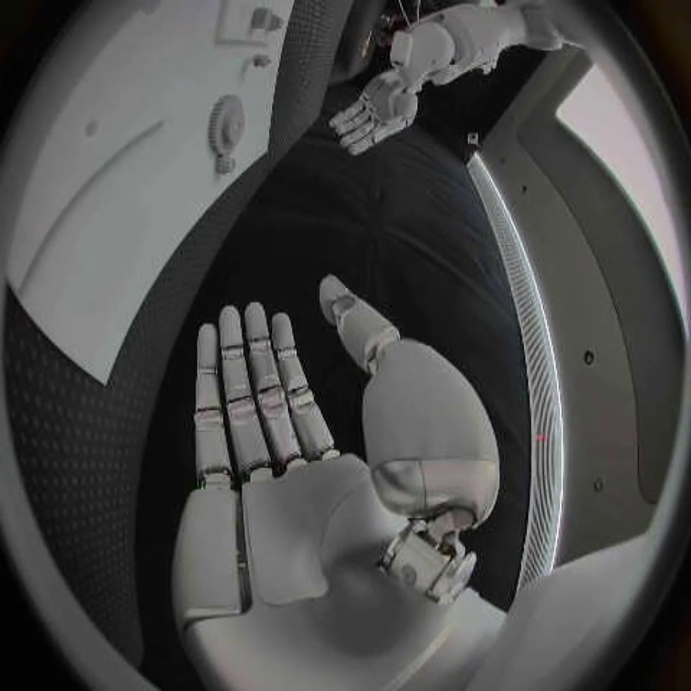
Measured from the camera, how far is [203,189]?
16.8 centimetres

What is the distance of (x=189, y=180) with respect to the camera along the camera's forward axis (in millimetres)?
138

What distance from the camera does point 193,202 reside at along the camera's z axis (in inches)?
6.29

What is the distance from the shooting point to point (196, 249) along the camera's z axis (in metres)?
0.206

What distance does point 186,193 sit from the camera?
14.2cm
